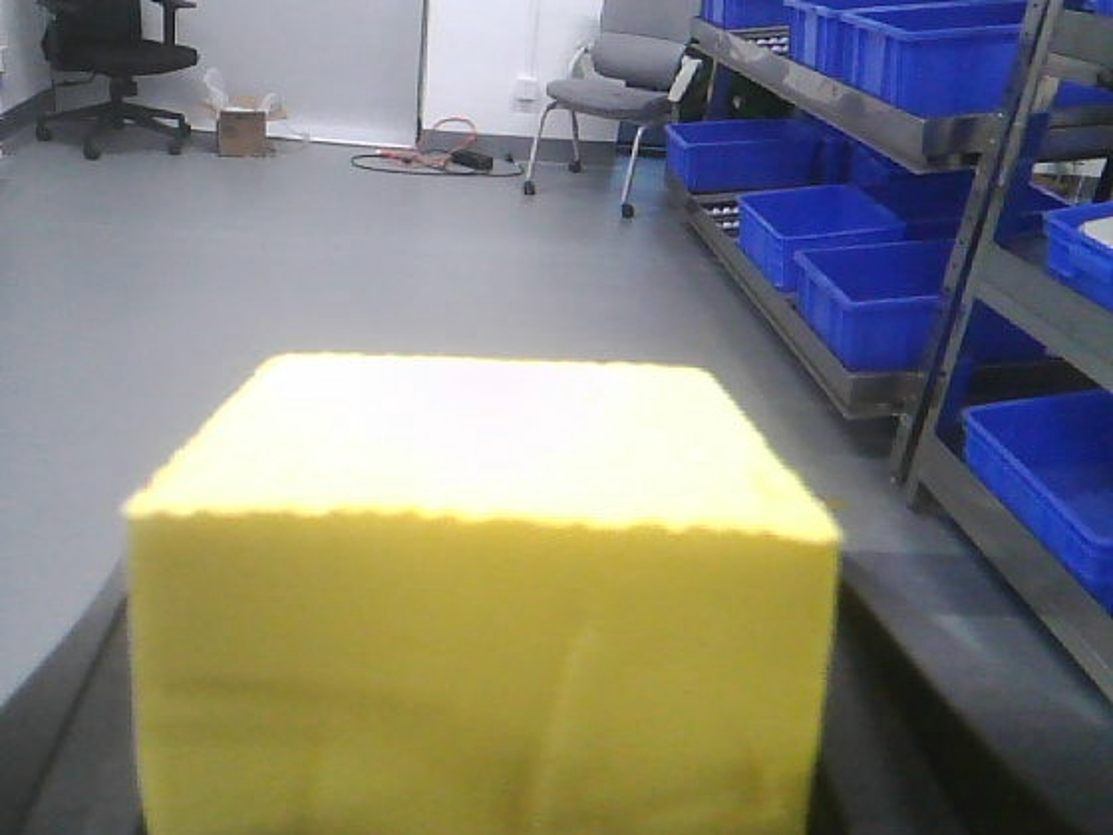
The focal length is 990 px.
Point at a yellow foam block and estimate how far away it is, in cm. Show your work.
Position in the image: (481, 601)
Edges: (130, 605), (835, 605)
Apparent size = 835 - 130 = 705 px
Real size ~ 5.3 cm
Distance = focal length * real size / apparent size = 990 * 5.3 / 705 = 7.4 cm
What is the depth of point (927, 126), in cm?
186.5
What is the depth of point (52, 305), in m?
2.61
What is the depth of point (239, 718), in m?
0.07
